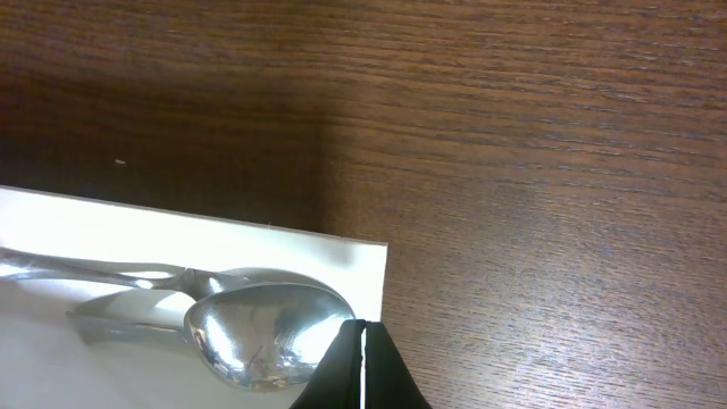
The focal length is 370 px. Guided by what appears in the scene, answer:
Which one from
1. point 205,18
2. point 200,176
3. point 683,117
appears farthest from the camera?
point 200,176

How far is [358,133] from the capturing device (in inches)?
6.00

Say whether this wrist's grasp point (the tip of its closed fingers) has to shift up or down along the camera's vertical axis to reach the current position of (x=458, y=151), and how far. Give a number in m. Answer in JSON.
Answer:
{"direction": "up", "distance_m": 0.055}

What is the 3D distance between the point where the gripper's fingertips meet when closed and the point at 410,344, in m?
0.09

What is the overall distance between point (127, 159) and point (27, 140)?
0.06m

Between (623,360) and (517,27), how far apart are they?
14.8 cm

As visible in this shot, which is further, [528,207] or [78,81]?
[78,81]

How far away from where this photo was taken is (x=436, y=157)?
0.15m

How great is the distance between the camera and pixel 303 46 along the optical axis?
146 millimetres

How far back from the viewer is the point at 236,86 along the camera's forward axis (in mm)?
156

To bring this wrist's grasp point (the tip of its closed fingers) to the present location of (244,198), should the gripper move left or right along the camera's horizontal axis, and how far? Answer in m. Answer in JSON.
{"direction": "left", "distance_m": 0.053}

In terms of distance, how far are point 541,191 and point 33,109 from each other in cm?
23.7

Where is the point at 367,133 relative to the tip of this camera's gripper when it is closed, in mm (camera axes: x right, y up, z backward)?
(3, 63, -57)

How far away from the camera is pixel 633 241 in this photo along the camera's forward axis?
0.14m

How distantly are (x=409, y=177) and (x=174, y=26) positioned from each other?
11.7 cm

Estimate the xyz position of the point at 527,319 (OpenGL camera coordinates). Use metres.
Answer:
(0.075, -0.052, -0.163)

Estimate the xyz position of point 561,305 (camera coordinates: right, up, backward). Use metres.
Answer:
(0.087, -0.044, -0.158)

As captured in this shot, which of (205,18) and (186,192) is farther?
(186,192)

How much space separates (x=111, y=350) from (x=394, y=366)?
205mm

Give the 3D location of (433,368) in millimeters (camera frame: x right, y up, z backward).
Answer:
(36, -81, -180)

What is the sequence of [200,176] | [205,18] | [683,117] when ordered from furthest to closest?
[200,176], [205,18], [683,117]

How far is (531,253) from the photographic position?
0.15 m

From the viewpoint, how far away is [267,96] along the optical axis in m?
0.15

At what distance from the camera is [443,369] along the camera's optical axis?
179mm

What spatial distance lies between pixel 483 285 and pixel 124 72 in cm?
18.6

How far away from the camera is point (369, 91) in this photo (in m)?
0.15
